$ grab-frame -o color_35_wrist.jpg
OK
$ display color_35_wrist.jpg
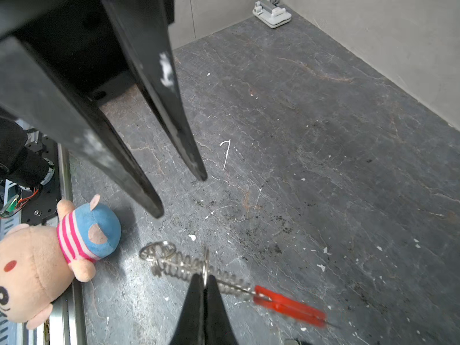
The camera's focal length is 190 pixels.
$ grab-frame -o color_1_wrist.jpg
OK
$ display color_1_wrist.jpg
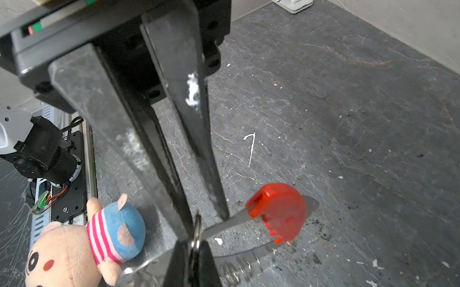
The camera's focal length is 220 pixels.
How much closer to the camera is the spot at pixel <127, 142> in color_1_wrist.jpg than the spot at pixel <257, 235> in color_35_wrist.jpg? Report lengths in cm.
24.3 cm
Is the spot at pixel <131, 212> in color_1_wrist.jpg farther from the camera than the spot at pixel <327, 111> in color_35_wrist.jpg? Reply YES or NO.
NO
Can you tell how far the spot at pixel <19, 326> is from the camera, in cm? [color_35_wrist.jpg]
25.2 cm
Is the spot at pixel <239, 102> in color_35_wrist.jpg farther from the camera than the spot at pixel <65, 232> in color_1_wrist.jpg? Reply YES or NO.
YES
